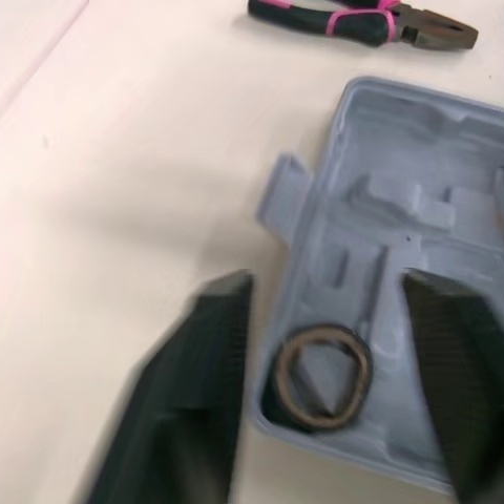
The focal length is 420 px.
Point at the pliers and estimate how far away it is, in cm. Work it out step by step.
Position in the image: (373, 23)
Endpoints: (254, 17), (472, 27)
Apparent span = sqrt((472 - 254)^2 + (27 - 17)^2) = 218 px
Physical span: about 14.7 cm
Depth = focal length * physical span / apparent span = 420 * 14.7 / 218 = 28.3 cm
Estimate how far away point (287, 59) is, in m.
0.268
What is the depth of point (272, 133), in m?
0.238
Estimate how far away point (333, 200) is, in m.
0.209
